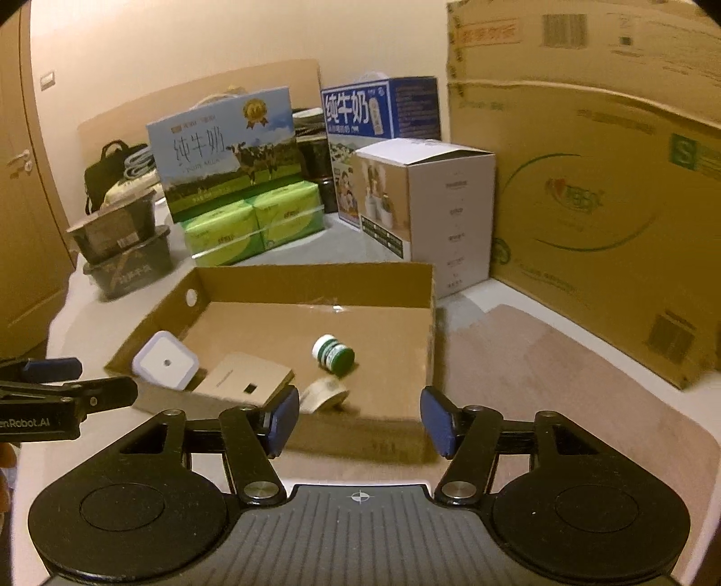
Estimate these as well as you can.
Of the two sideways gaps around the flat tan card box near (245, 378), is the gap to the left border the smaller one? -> Yes
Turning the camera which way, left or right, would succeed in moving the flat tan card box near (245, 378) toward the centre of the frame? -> Left
